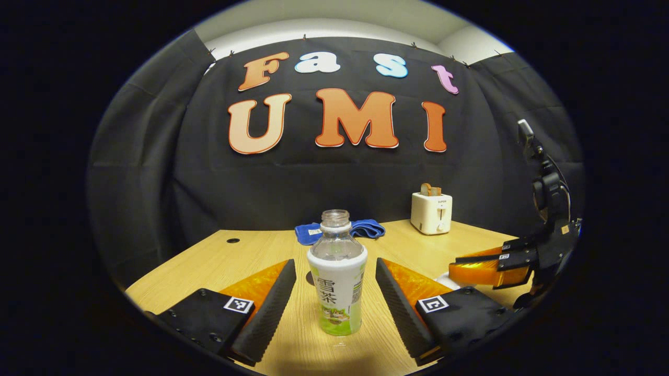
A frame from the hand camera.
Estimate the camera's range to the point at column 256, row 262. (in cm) Around 38.2 cm.
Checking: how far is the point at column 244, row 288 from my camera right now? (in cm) Estimated at 8.3 cm.
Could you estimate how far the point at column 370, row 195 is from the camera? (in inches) Close to 26.7 in.
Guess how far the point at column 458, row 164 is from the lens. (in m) The depth is 0.685 m.
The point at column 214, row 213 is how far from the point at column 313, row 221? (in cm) Estimated: 47.1 cm.
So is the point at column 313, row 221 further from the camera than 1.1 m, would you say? No
